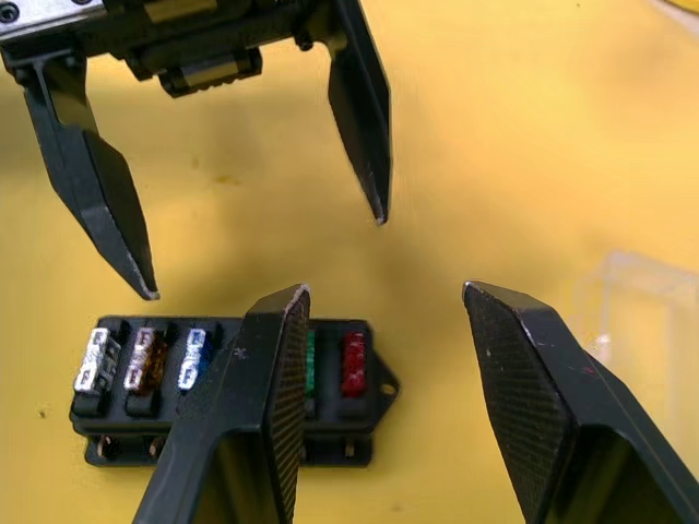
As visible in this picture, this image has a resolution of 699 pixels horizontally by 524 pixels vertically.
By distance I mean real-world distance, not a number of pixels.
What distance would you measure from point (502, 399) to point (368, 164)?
8.5 centimetres

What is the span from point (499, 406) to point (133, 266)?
10.6cm

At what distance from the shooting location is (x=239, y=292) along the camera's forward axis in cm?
17.3

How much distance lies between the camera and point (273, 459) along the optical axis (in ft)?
0.20

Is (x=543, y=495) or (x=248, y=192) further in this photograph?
(x=248, y=192)

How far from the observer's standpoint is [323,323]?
0.14 meters

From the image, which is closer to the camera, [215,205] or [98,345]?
[98,345]

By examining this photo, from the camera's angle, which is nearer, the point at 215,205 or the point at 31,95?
the point at 31,95

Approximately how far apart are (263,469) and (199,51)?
0.402 ft

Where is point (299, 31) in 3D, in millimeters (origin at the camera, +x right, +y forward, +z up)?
(-15, 140, 76)

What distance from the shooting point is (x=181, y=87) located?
13.8cm

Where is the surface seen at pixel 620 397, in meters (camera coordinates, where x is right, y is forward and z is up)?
(0.040, 0.061, -0.020)

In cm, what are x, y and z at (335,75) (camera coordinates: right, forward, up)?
(-0.3, 14.3, 6.2)

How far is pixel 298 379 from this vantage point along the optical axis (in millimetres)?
78

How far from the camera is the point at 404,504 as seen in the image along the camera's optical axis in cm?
13.3

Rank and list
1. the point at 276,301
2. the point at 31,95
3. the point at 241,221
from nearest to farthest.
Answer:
1. the point at 276,301
2. the point at 31,95
3. the point at 241,221

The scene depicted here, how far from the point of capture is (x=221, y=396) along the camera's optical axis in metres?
0.06

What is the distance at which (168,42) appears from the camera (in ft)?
0.41

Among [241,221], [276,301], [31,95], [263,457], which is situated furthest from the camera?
[241,221]

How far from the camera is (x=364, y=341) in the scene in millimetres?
140

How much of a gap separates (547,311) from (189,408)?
0.202 ft

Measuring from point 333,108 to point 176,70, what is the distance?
0.05 m
